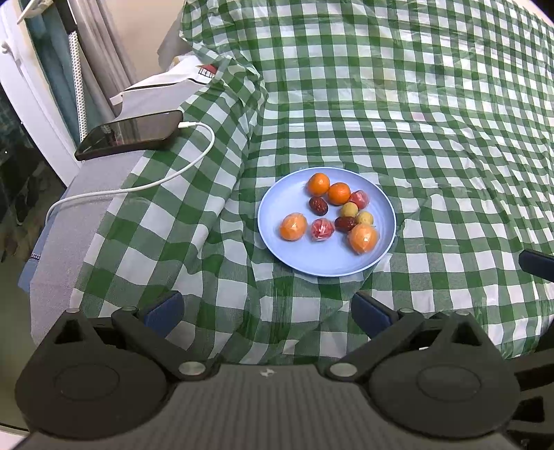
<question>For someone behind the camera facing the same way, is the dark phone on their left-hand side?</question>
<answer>yes</answer>
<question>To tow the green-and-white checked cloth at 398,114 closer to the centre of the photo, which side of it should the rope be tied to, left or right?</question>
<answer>left</answer>
